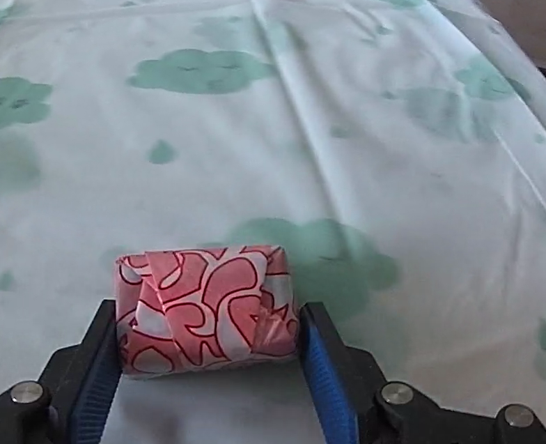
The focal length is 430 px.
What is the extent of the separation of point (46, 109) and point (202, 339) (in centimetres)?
14.5

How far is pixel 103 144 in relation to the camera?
169mm

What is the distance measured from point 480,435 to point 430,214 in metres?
0.11

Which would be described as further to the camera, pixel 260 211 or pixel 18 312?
pixel 260 211

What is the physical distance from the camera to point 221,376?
0.391 ft

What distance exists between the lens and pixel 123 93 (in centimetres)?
19.0

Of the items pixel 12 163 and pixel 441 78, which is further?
pixel 441 78

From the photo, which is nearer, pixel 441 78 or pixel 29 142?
pixel 29 142

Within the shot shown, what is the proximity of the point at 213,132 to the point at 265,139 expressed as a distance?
2.3 cm

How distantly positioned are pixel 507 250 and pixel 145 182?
0.492 ft

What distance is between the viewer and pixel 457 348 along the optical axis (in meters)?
0.13

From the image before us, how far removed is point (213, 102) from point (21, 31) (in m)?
0.15

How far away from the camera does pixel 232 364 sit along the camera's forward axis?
10.6 centimetres

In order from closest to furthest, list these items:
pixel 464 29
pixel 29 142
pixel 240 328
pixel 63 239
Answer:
pixel 240 328 < pixel 63 239 < pixel 29 142 < pixel 464 29

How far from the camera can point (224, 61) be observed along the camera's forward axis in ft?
0.70

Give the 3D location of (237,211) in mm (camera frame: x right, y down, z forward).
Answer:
(-13, -4, 156)

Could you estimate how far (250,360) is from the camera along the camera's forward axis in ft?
0.34

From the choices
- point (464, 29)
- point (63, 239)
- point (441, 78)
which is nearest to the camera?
point (63, 239)

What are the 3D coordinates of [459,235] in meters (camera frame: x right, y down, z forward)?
(0.076, 0.006, 0.162)

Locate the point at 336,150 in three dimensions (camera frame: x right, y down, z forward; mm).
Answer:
(27, -30, 182)

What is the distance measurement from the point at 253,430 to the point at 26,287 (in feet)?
0.28

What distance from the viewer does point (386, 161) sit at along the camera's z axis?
181mm

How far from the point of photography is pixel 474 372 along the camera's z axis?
128 millimetres
